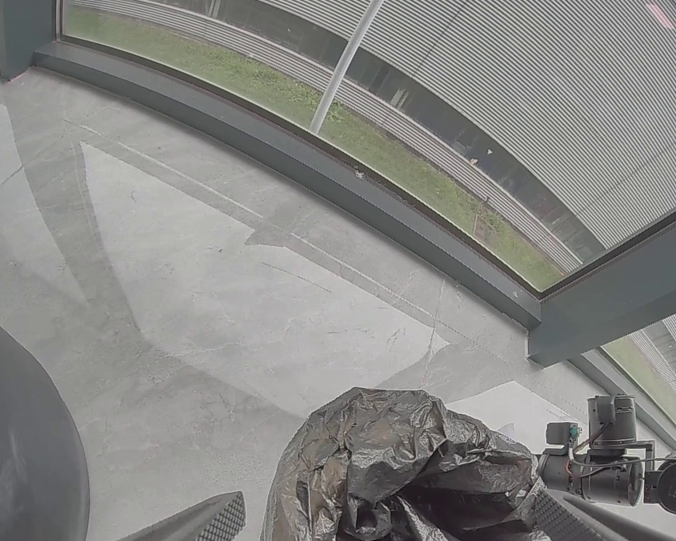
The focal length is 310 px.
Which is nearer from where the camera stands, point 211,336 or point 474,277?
point 211,336

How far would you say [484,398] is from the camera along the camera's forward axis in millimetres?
454

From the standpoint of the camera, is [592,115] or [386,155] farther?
[386,155]

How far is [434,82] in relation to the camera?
0.441 meters

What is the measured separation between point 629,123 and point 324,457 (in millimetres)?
592

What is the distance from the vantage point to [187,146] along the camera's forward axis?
0.492m

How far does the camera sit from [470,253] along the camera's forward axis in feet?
1.892

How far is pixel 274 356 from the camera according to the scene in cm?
37.2

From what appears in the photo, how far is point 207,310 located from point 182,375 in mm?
83

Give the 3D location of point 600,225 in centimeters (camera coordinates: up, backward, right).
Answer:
(11.1, -46.1, 47.9)

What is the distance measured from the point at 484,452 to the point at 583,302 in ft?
1.590

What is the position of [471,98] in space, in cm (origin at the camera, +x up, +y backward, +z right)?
(27.5, -43.6, 19.4)

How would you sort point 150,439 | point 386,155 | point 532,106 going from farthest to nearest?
point 386,155
point 532,106
point 150,439

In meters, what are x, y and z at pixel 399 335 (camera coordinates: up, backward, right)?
(-0.097, -0.453, 0.092)

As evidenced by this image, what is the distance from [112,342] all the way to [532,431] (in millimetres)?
680

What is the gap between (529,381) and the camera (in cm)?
51.6

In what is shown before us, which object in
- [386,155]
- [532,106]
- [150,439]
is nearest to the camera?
[150,439]

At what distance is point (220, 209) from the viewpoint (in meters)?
0.450

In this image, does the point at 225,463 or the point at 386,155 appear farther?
the point at 386,155

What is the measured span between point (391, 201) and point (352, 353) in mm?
291

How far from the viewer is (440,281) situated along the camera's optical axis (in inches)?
21.67

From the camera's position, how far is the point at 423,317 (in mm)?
489

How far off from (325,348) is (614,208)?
557 millimetres
